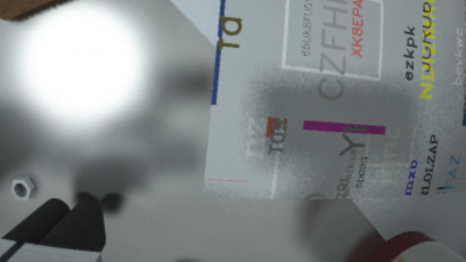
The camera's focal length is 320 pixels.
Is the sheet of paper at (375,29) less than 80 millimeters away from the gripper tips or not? Nope
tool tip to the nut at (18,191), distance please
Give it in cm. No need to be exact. 4 centimeters
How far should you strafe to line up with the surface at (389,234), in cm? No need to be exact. 15 centimeters right
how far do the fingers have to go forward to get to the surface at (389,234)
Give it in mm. 25 millimeters
